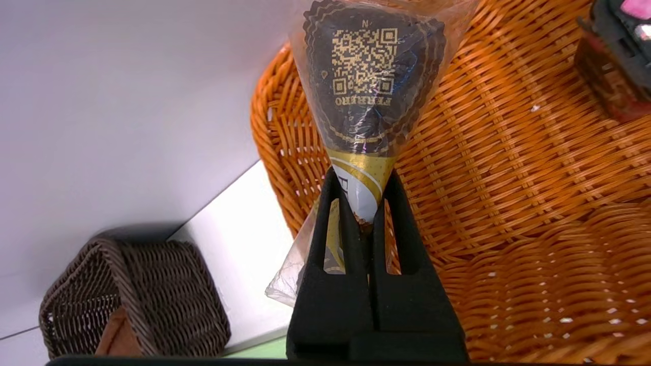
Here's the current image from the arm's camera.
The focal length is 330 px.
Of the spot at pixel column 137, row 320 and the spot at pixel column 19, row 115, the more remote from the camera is the spot at pixel column 137, row 320.
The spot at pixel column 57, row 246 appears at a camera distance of 12.8 inches.
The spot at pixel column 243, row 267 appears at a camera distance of 14.3 inches.
